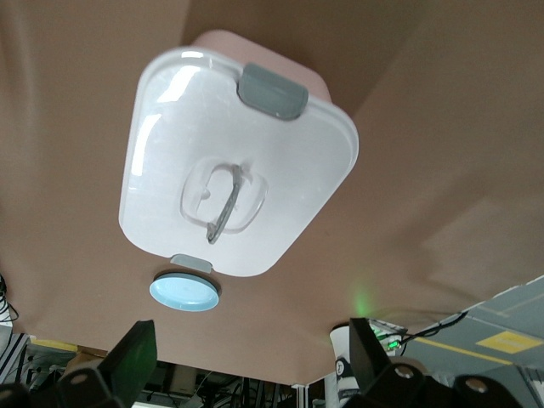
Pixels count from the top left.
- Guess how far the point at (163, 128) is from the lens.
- 33.8 cm.
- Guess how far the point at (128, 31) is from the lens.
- 41.8 cm.
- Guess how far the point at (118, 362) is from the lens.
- 11.4 cm.
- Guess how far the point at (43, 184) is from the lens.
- 62.8 cm.
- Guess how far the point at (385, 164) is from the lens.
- 55.1 cm.
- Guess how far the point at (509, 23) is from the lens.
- 38.8 cm.
